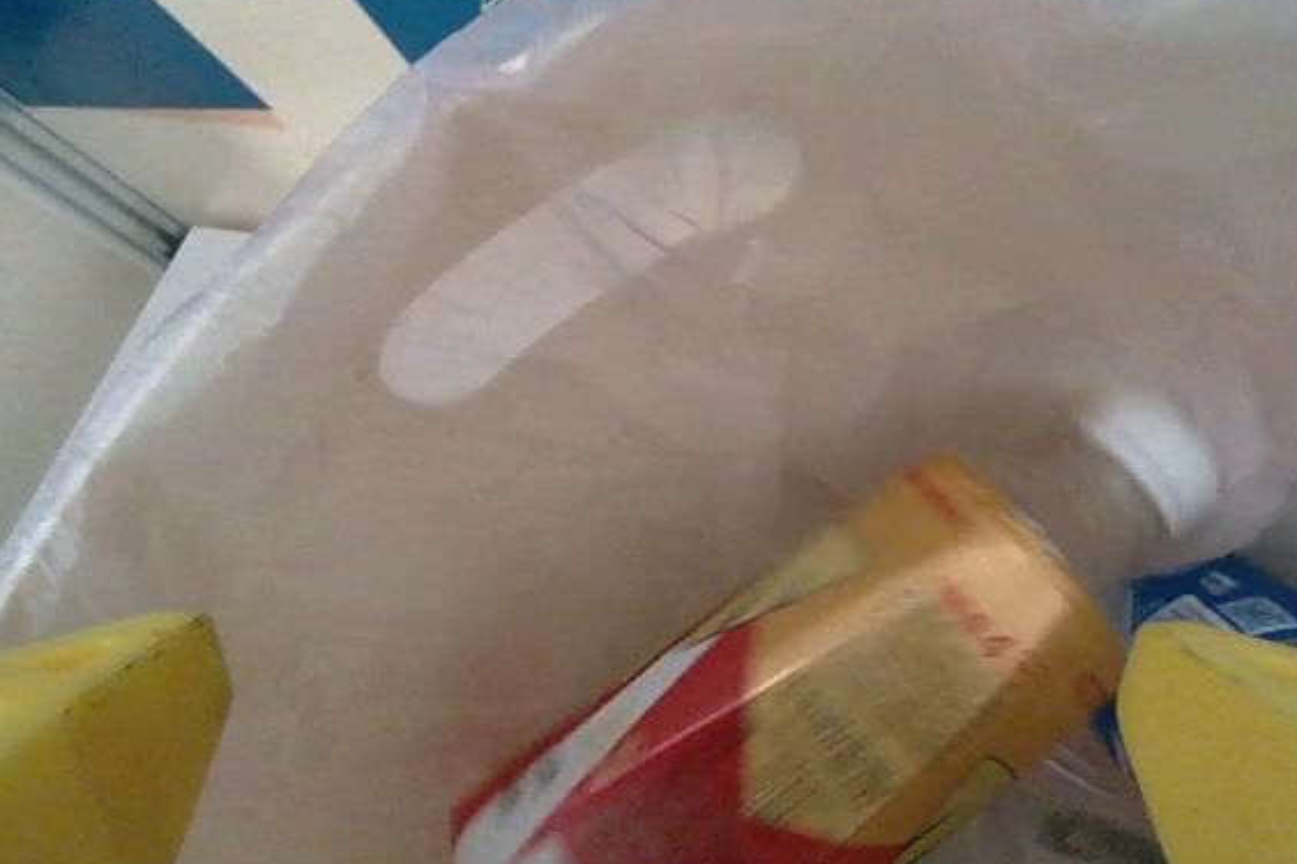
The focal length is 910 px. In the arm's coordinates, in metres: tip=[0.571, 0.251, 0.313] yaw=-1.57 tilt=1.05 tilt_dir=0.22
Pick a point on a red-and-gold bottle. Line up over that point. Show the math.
Red-and-gold bottle: at (894, 717)
Where the gripper would land: (856, 762)
Gap right in the image ~ 0.008 m
Gap up in the image ~ 0.008 m
Image right, in the arm's axes = (cos(yaw), sin(yaw)) = (cos(-1.57), sin(-1.57)) = (0.001, -1.000)
Image up, in the arm's axes = (-sin(yaw), cos(yaw)) = (1.000, 0.001)
Move = gap right * image right + gap up * image up = 0.008 * (0.001, -1.000) + 0.008 * (1.000, 0.001) = (0.008, -0.008) m
New position = tip + move = (0.571, 0.251) + (0.008, -0.008) = (0.579, 0.243) m
Length of the move = sqrt(0.008**2 + (-0.008)**2) = 0.011 m
Lined up already (within 0.02 m)? 0.011 < 0.02, so yes
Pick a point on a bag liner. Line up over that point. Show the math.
Bag liner: at (618, 429)
Where the gripper would land: (856, 762)
Gap right in the image ~ -0.043 m
Gap up in the image ~ 0.068 m
Image right, in the arm's axes = (cos(yaw), sin(yaw)) = (cos(-1.57), sin(-1.57)) = (0.001, -1.000)
Image up, in the arm's axes = (-sin(yaw), cos(yaw)) = (1.000, 0.001)
Move = gap right * image right + gap up * image up = -0.043 * (0.001, -1.000) + 0.068 * (1.000, 0.001) = (0.068, 0.043) m
New position = tip + move = (0.571, 0.251) + (0.068, 0.043) = (0.639, 0.294) m
Length of the move = sqrt(0.068**2 + 0.043**2) = 0.080 m
Lined up already (within 0.02 m)? 0.080 >= 0.02, so no
